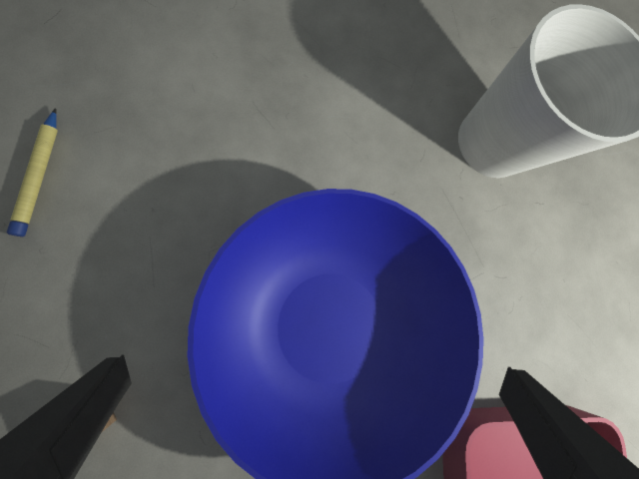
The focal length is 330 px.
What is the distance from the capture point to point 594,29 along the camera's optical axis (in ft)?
0.720

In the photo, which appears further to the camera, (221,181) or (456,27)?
(456,27)

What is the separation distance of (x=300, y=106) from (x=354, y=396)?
22.3 centimetres

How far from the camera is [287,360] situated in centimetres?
23.0

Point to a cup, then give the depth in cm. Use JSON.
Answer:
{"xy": [575, 81], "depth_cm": 24.7}

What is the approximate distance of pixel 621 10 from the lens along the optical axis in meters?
0.351

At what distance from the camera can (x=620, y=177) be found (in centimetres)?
31.2

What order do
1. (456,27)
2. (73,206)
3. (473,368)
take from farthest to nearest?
(456,27) → (73,206) → (473,368)

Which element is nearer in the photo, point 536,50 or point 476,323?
point 476,323

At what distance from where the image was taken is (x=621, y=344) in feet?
0.921

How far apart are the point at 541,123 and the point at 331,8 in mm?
201

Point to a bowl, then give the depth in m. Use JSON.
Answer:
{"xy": [335, 340], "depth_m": 0.238}

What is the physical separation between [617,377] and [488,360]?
11.7cm

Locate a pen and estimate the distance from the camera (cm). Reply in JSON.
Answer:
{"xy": [33, 177], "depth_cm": 22.0}

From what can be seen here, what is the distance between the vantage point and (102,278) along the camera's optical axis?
0.735 feet

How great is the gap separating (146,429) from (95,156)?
0.616ft

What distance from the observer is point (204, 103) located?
0.257 metres

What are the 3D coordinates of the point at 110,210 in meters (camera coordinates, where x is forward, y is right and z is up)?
(0.232, -0.145, 0.020)

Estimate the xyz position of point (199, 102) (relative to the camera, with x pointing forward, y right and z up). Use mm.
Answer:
(257, -92, 105)

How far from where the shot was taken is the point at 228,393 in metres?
0.197
